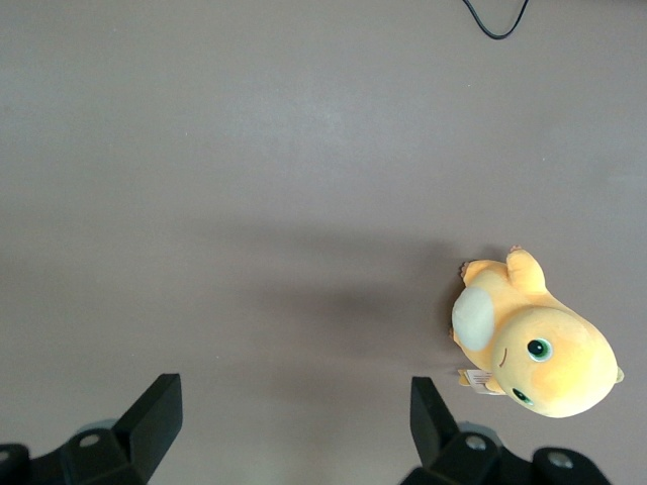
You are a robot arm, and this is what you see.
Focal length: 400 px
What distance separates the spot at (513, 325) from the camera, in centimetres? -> 43.0 centimetres
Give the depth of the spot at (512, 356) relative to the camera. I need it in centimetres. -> 41.7 centimetres
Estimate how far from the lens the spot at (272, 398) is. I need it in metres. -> 0.624 metres
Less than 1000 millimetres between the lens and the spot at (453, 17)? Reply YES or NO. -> YES
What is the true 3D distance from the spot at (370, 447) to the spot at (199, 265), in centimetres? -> 39.2 centimetres
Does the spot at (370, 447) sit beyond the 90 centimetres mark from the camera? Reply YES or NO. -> NO
